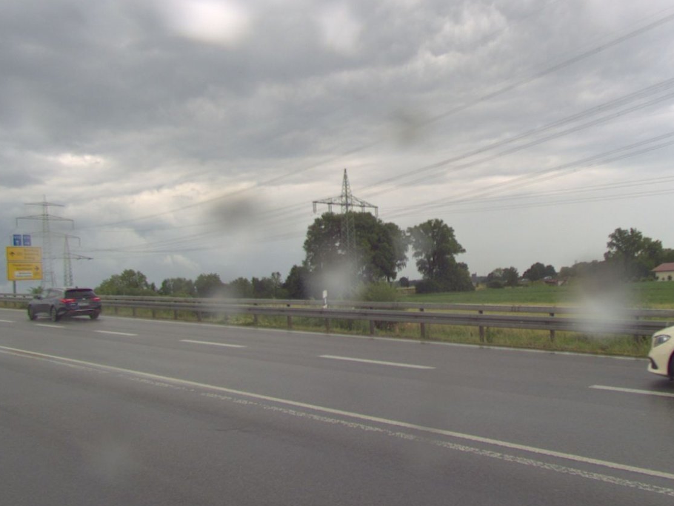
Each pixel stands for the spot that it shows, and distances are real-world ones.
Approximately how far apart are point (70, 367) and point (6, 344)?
23.5ft

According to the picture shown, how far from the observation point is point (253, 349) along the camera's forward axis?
1473 centimetres

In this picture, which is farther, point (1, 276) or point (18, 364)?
point (1, 276)

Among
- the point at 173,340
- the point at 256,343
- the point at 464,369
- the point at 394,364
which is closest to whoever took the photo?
the point at 464,369

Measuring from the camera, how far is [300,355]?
13.0m

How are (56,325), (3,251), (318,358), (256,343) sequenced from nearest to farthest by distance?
1. (318,358)
2. (256,343)
3. (56,325)
4. (3,251)

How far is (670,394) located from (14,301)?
42.9 metres

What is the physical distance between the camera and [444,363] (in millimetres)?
11332

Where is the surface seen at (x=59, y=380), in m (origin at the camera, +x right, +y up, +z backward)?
(-4.70, -2.12, -10.61)

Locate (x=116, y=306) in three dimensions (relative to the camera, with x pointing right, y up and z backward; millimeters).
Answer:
(-9183, -2197, -26149)

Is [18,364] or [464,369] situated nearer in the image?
[464,369]

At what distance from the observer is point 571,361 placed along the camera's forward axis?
438 inches

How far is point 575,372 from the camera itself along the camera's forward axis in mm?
9808

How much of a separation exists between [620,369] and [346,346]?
663 centimetres

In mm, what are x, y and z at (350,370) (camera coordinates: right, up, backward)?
(264, -2051, -10817)

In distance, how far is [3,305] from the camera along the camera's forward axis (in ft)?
148

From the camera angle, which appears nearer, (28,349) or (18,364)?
(18,364)

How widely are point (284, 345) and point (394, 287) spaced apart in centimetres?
4543

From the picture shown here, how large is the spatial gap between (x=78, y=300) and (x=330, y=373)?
18.6 meters

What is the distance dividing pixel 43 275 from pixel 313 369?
43888mm

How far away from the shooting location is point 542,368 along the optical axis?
33.5ft

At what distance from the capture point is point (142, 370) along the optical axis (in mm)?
11596

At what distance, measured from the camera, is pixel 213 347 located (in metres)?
15.3
